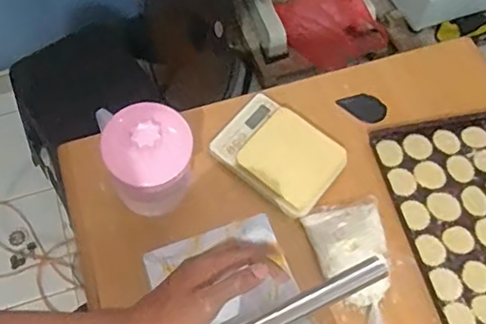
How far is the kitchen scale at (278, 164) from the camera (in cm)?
84.5
